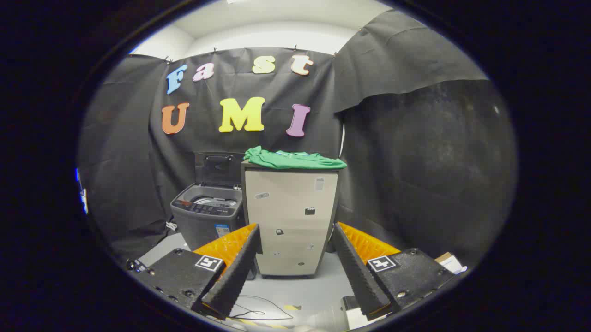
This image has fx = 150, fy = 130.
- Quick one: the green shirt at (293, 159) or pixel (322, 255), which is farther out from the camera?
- Pixel (322, 255), by depth.
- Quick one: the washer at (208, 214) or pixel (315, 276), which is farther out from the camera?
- Pixel (315, 276), by depth.
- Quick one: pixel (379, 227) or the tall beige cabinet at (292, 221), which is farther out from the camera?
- Pixel (379, 227), by depth.
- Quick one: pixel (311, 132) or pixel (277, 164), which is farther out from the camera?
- Pixel (311, 132), by depth.
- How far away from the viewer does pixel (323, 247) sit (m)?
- Depth: 0.645 m.
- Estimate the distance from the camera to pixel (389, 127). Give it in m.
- 0.628 m.
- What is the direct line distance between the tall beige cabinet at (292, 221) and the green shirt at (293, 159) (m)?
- I get 0.294 m.
